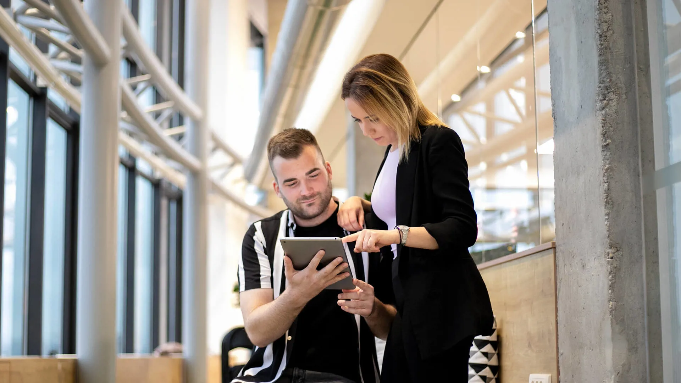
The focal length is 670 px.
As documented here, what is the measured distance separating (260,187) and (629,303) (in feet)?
33.3

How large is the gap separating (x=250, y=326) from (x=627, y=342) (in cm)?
128

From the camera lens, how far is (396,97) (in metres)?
2.12

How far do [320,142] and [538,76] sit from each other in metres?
6.73

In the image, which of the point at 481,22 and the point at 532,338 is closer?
the point at 532,338

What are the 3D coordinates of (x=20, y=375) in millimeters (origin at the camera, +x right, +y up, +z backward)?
(-1590, -913, -3350)

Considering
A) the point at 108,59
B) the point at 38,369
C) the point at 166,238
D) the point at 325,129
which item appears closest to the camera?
the point at 38,369

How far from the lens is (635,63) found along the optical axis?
2111mm

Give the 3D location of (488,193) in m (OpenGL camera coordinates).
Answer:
(0.84, -0.01, -3.86)

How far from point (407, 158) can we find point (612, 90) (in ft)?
2.20

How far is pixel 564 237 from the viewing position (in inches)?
91.4

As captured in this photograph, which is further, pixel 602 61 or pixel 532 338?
pixel 532 338

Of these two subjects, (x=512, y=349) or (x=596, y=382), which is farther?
(x=512, y=349)

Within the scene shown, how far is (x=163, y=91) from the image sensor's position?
320 inches

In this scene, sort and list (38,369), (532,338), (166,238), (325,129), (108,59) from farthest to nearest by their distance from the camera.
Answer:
(166,238) → (325,129) → (108,59) → (38,369) → (532,338)

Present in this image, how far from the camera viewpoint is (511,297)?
3.00m

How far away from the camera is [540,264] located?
8.57ft

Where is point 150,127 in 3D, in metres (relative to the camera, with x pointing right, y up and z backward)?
(-2.03, 0.68, -7.22)

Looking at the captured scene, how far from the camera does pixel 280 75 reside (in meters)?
6.92

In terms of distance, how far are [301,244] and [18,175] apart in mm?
4874

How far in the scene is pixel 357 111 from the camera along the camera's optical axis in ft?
7.15

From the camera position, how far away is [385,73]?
84.0 inches

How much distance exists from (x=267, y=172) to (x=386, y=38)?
5.38m
